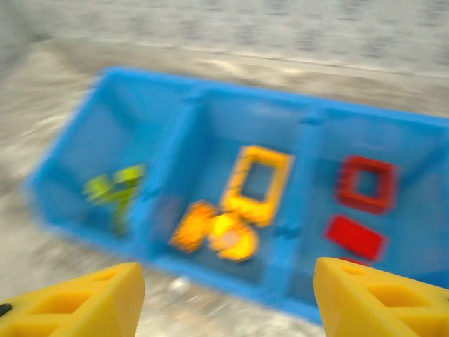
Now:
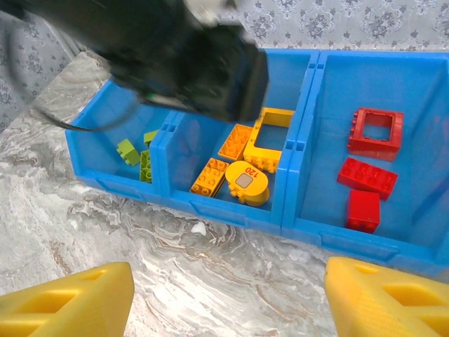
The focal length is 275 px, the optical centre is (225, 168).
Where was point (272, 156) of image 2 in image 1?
[260, 210]
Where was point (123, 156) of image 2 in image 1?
[93, 197]
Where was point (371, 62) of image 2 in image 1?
[370, 117]
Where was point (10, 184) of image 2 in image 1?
out of view
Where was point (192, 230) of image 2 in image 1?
[173, 286]
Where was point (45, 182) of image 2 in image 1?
[4, 218]
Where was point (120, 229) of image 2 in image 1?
hidden
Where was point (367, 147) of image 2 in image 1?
[357, 201]
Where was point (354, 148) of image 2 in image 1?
[343, 200]
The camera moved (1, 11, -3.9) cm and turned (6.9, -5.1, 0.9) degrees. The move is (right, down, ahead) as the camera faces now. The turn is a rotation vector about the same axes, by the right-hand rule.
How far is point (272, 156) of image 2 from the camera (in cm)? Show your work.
Match in image 1: (260, 210)
Lens distortion: small
With the camera's turn undone = (260, 210) rotated by (-6.9, 5.1, -0.9) degrees = (287, 245)
Parallax in y = 245 - 156 = 89 px
Pixels from centre = 245 - 168 = 77 px
Depth = (focal length * move down - pixels from centre * move ahead) / parallax = (275 * 11 - 77 * (-3.9)) / 89 = (3025 - (-300.3)) / 89 = 3325.3 / 89 = 37.4 cm
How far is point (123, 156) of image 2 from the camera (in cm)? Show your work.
Match in image 1: (93, 197)
Lens distortion: small
With the camera's turn undone = (93, 197) rotated by (-6.9, 5.1, -0.9) degrees = (120, 231)
Parallax in y = 231 - 156 = 75 px
Pixels from centre = 231 - 168 = 63 px
Depth = (focal length * move down - pixels from centre * move ahead) / parallax = (275 * 11 - 63 * (-3.9)) / 75 = (3025 - (-245.7)) / 75 = 3270.7 / 75 = 43.6 cm
